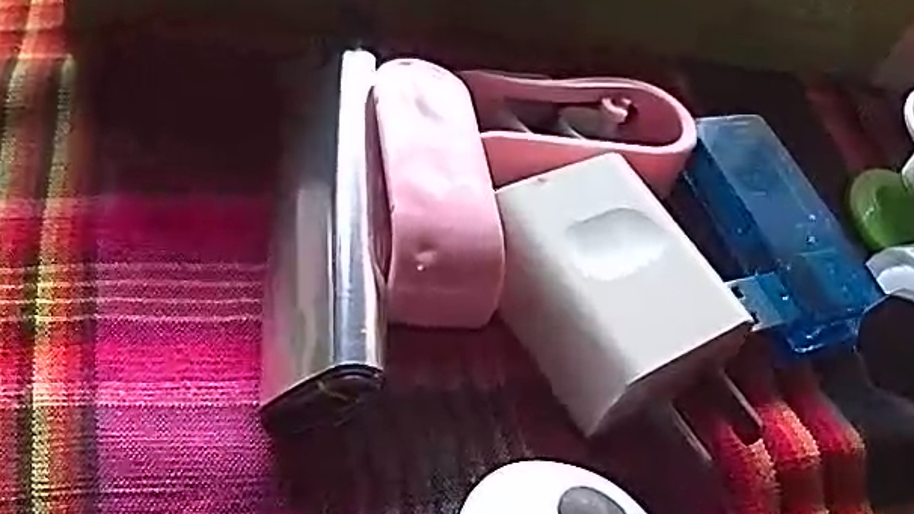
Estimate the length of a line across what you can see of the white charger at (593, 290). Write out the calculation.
True size ≈ 3.4 cm
Endpoints: (522, 347), (678, 224)
Apparent size = √((678 − 522)² + (347 − 224)²) = 199 px
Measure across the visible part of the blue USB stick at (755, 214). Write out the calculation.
True size ≈ 5.3 cm
Endpoints: (697, 131), (852, 351)
Apparent size = √((852 − 697)² + (351 − 131)²) = 269 px
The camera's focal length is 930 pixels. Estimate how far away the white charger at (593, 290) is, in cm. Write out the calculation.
Depth = focal length × true size / apparent size = 930 × 3.4 / 199 = 15.9 cm
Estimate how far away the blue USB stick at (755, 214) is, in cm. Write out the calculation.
Depth = focal length × true size / apparent size = 930 × 5.3 / 269 = 18.3 cm
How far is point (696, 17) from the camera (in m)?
0.208
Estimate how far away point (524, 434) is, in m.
0.148
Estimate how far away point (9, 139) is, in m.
0.146
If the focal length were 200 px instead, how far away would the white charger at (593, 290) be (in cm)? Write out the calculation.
Depth = focal length × true size / apparent size = 200 × 3.4 / 199 = 3.4 cm
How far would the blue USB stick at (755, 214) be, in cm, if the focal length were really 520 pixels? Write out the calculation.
Depth = focal length × true size / apparent size = 520 × 5.3 / 269 = 10.2 cm
